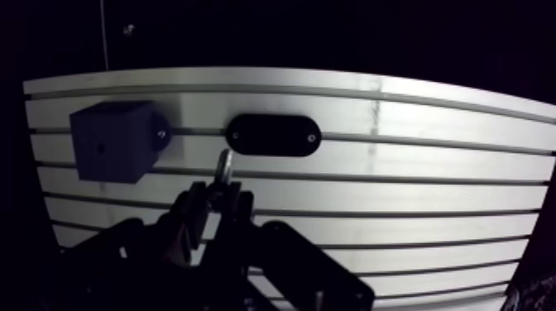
[request] Which one is more in the foreground, the dark blue block or the black oval holder plate?
[reply] the dark blue block
[request] What's the black oval holder plate's width?
[reply] It's about 0.044 meters across.
[request] What's the end-to-end length of the black oval holder plate?
[reply] 0.105 meters or so.
